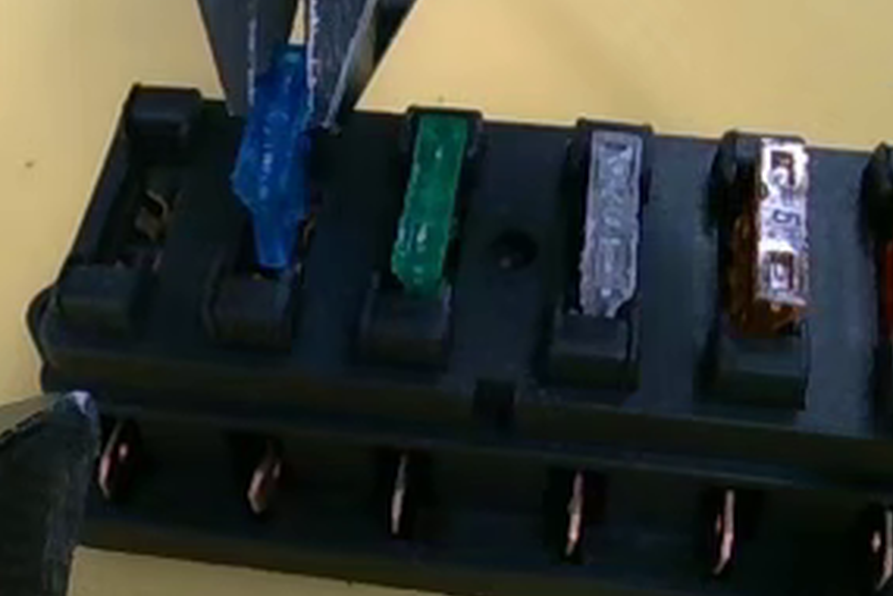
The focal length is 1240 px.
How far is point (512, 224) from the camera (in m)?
0.124
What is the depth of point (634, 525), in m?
0.123
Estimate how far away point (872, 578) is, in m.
0.117
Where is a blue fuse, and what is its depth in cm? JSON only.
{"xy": [271, 174], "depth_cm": 11.3}
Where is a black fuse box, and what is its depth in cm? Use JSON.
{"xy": [318, 418], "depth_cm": 11.8}
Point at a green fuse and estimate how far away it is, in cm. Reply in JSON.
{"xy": [424, 243], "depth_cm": 11.4}
